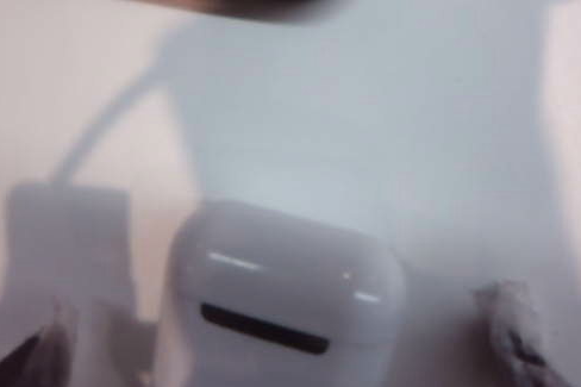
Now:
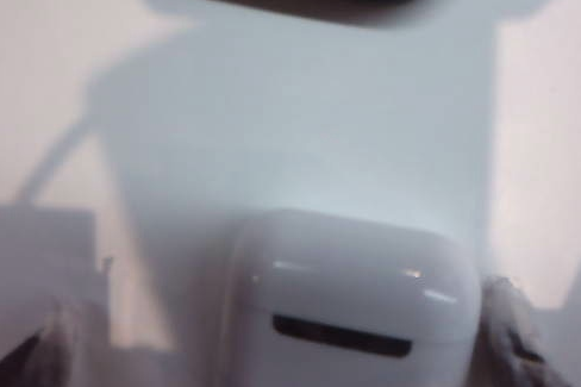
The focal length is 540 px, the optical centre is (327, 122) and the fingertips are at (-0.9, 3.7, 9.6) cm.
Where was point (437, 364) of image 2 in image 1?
[352, 364]
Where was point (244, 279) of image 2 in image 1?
[179, 268]
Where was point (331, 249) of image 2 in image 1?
[263, 244]
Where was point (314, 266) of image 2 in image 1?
[246, 260]
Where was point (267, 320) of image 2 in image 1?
[196, 309]
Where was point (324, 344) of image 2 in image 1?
[248, 336]
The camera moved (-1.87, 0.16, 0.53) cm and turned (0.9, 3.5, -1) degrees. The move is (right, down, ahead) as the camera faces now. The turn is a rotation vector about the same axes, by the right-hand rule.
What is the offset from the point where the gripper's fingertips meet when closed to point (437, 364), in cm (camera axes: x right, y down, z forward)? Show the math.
Match in image 1: (352, 364)
Lens distortion: small
With the camera's turn undone = (352, 364) rotated by (-0.9, -3.5, 1) degrees = (315, 374)
Shift in x = 315 - 437 = -122 px
Pixels from centre = 315 - 327 = -12 px
Depth = (focal length * move right - pixels from centre * move ahead) / shift = (540 * (-1.87) - (-12) * 0.53) / (-122) = (-1009.8 - (-6.36)) / (-122) = -1003.44 / (-122) = 8.2 cm
Right of the camera = (x - centre x) * depth / focal length = (437 - 327) * 8.2 / 540 = 1.7 cm
Down from the camera = (y - centre y) * depth / focal length = (364 - 122) * 8.2 / 540 = 3.7 cm
From the fingertips = (right, down, depth) - fingertips = (1.7, 3.7, 8.2) - (-0.9, 3.7, 9.6) = (2.6, 0.0, -1.4) cm
Between the fingers? maybe
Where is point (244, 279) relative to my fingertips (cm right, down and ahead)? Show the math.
Match in image 1: (179, 268)
Lens distortion: small
With the camera's turn undone = (179, 268) rotated by (-0.9, -3.5, 1) degrees = (139, 277)
Shift in x = 139 - 244 = -105 px
Pixels from centre = 139 - 327 = -188 px
Depth = (focal length * move right - pixels from centre * move ahead) / shift = (540 * (-1.87) - (-188) * 0.53) / (-105) = (-1009.8 - (-99.64)) / (-105) = -910.16 / (-105) = 8.7 cm
Right of the camera = (x - centre x) * depth / focal length = (244 - 327) * 8.7 / 540 = -1.3 cm
Down from the camera = (y - centre y) * depth / focal length = (279 - 122) * 8.7 / 540 = 2.5 cm
From the fingertips = (right, down, depth) - fingertips = (-1.3, 2.5, 8.7) - (-0.9, 3.7, 9.6) = (-0.4, -1.2, -0.9) cm
Between the fingers? maybe
